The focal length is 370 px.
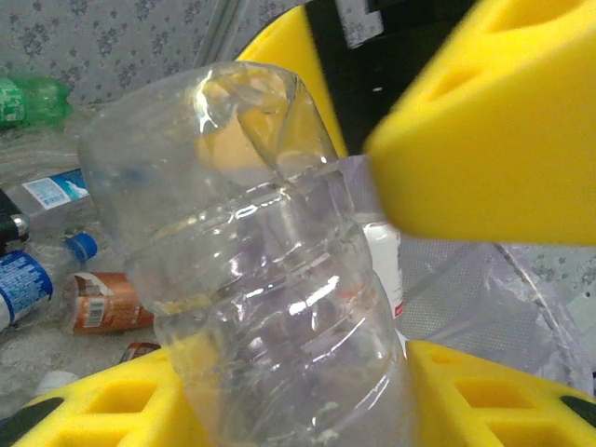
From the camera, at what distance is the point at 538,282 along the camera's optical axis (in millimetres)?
326

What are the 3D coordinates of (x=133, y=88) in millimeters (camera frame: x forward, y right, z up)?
(709, -330, 266)

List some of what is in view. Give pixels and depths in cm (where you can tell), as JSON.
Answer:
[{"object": "clear bottle", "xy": [269, 279]}, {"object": "green bottle", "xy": [29, 98], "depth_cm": 48.3}]

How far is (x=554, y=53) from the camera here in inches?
1.49

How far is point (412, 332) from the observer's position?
39.5 cm

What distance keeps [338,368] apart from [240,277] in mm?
23

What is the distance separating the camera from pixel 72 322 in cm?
33.8

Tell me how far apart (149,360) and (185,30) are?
2.568 feet

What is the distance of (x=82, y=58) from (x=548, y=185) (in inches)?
27.43

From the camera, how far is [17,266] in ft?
1.069

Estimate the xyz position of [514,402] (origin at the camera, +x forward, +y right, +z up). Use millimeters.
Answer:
(65, 38, -32)

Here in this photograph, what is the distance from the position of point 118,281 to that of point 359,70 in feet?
1.052

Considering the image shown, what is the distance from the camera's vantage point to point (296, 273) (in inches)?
2.39

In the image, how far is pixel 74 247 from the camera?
1.266 ft

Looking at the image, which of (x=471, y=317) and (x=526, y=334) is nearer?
(x=526, y=334)

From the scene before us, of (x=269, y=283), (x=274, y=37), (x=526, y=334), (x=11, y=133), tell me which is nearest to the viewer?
(x=269, y=283)

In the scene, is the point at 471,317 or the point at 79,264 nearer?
the point at 471,317

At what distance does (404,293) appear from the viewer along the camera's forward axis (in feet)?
1.333
